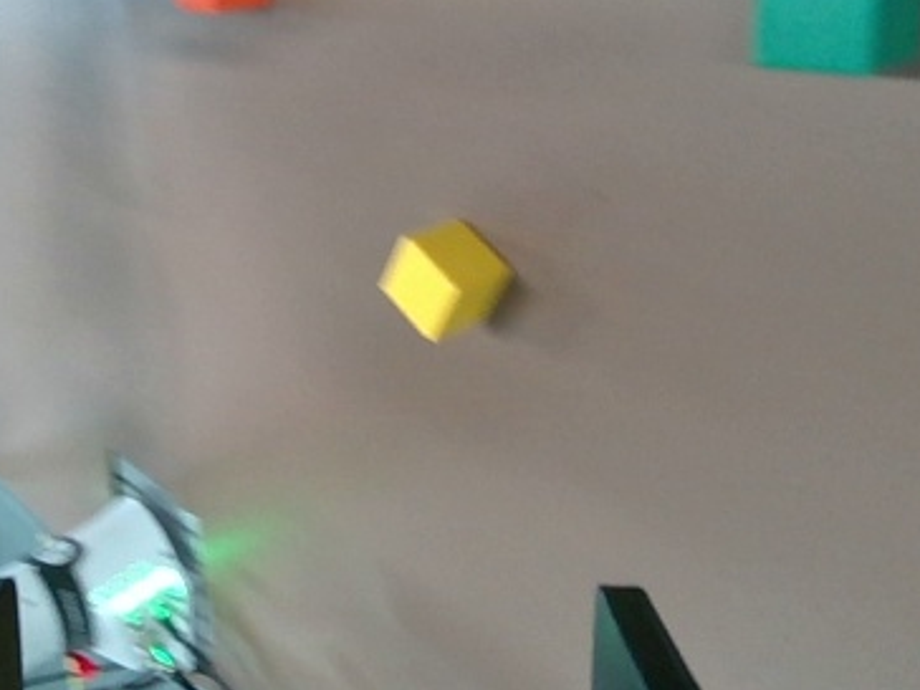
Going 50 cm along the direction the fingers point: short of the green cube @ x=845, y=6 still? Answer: nope
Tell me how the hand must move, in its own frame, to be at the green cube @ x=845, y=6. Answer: right by 19.0 cm / up by 12.9 cm / forward by 22.3 cm
